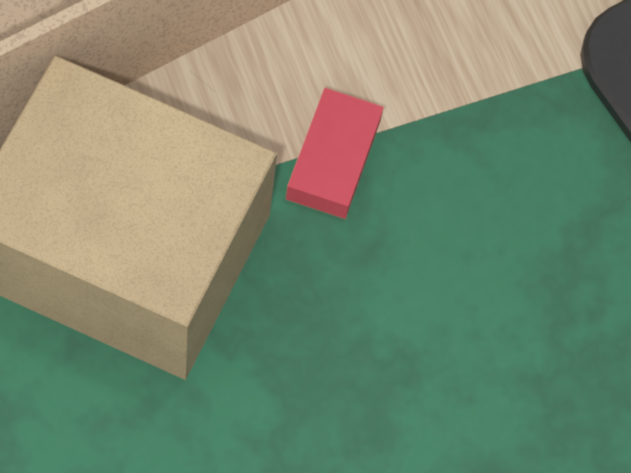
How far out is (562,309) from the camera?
0.812 meters

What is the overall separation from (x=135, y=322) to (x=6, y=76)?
4.23 inches

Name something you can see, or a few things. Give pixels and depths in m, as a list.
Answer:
- box (127,214): 0.749 m

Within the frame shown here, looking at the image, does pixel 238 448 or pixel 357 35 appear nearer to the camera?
pixel 238 448

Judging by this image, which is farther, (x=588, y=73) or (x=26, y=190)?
(x=588, y=73)

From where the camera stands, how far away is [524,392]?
797 millimetres

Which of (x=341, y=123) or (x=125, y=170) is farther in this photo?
(x=341, y=123)

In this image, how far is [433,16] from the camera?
86.0cm

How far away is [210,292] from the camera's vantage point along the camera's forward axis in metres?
0.751

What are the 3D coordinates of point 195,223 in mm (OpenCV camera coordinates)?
(-45, -5, 749)

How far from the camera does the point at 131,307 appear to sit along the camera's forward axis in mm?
742

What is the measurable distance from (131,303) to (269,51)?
15.8 cm

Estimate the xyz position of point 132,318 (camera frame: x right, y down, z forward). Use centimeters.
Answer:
(-6.8, 3.0, 75.1)

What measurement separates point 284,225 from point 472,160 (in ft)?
0.275

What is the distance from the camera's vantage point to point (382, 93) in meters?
0.844

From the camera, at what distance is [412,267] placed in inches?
32.07

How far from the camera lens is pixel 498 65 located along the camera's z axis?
0.853m

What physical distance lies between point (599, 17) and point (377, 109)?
10.7cm
